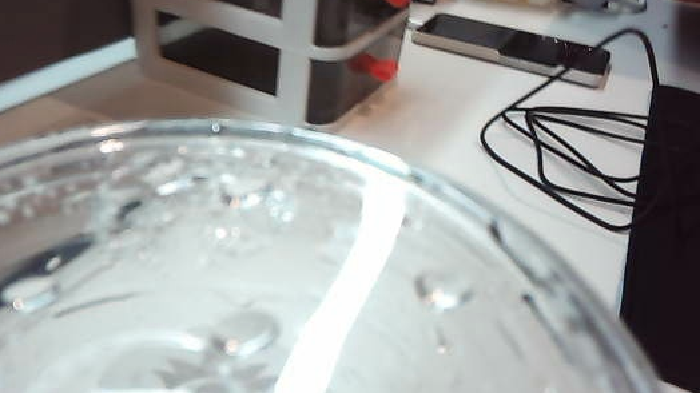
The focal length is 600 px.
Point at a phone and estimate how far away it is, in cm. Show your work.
Location: (520, 50)
Endpoints: (421, 25), (608, 70)
Size in the image = √((608 − 421)² + (70 − 25)²) = 192 px
True size ≈ 16.1 cm
Depth = focal length × true size / size in the image = 600 × 16.1 / 192 = 50.3 cm
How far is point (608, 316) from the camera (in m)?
0.273
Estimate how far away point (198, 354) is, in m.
0.238
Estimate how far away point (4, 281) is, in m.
0.258
